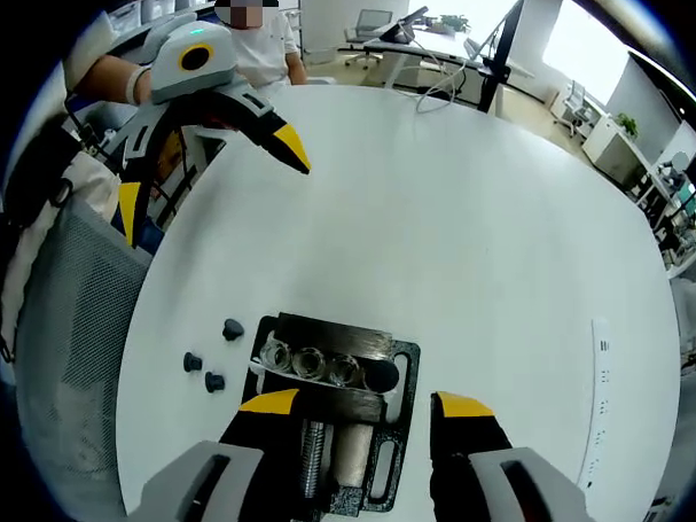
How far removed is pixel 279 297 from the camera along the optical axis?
213 millimetres

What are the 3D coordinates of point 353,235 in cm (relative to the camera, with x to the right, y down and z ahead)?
(0.6, -2.5, 24.4)

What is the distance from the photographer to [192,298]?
0.699ft

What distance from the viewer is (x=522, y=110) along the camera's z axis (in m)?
2.255

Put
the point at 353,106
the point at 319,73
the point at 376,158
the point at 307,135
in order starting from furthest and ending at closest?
1. the point at 319,73
2. the point at 353,106
3. the point at 307,135
4. the point at 376,158

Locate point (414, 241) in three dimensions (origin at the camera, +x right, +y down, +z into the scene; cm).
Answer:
(6.8, -2.0, 24.1)

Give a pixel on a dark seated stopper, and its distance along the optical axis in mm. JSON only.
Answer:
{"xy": [382, 379], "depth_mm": 122}

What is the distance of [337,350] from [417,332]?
8.3cm

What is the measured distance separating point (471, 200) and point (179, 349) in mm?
372

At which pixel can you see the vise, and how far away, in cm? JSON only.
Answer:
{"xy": [327, 333], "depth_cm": 15.5}

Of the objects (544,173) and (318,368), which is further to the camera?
(544,173)

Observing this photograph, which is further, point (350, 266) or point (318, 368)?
point (350, 266)

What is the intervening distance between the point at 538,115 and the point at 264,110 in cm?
417.7

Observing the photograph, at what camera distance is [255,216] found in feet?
0.853

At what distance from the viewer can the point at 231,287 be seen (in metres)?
0.219

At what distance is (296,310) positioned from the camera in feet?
0.682

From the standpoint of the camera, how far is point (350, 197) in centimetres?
26.9

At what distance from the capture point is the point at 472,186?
28.4 centimetres

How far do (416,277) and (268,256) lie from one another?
14.6 cm
